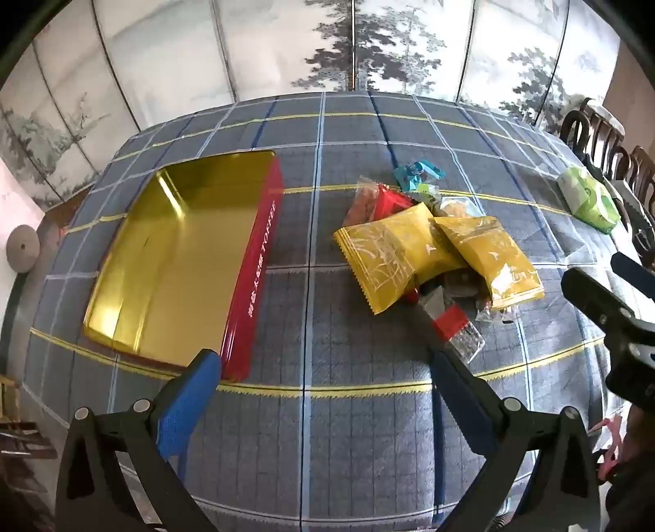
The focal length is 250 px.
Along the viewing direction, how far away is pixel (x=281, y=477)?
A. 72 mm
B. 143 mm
B
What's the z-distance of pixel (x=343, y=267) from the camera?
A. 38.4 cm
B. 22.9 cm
B
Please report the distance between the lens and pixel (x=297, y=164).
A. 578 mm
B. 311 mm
B
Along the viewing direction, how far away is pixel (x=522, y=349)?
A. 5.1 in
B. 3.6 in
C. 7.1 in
C
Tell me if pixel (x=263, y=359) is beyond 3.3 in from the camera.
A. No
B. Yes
B
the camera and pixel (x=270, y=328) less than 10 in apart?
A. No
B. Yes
B
